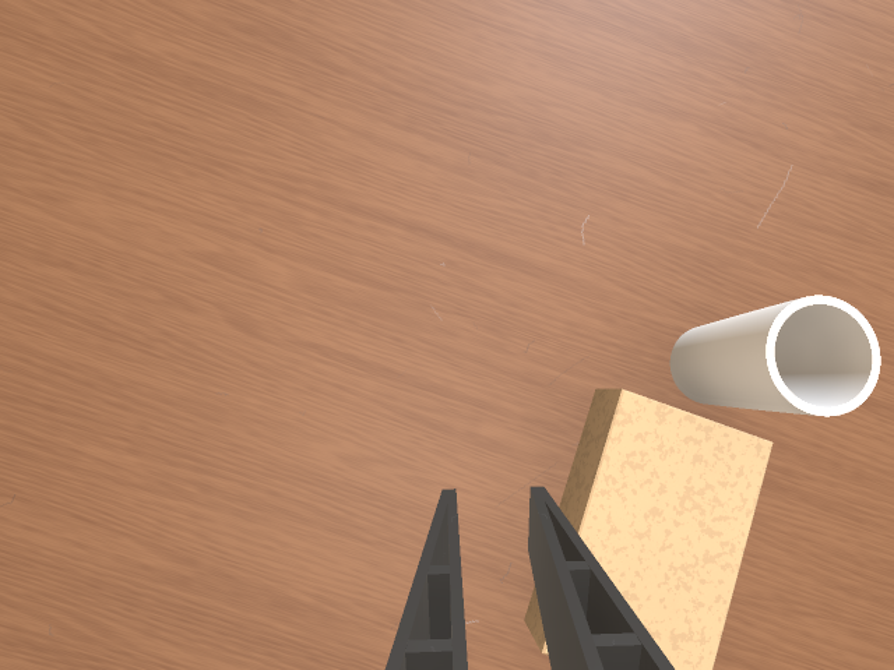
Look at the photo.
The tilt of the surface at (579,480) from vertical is 0°.
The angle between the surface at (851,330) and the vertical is 1°.
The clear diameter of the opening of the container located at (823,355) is 4 cm.
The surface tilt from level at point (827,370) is 88°.
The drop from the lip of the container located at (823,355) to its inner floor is 7 cm.
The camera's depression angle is 83°.
